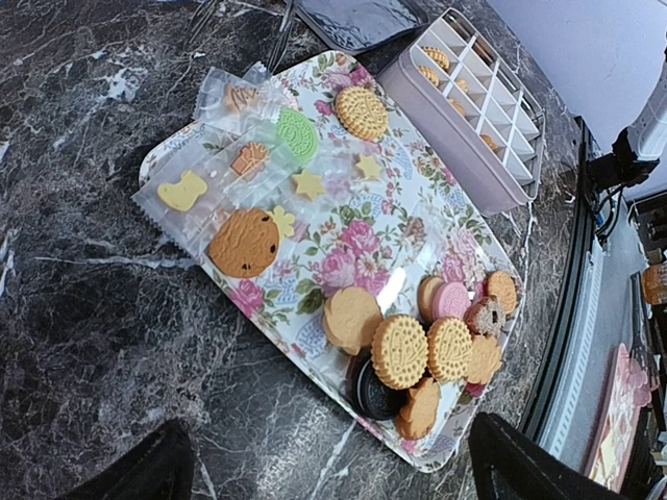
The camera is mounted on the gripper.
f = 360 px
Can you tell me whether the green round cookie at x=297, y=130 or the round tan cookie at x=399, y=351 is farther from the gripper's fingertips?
green round cookie
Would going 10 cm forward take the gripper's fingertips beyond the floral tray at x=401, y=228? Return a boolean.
False
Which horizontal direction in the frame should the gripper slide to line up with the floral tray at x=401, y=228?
right
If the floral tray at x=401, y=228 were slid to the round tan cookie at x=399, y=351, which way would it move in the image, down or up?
down
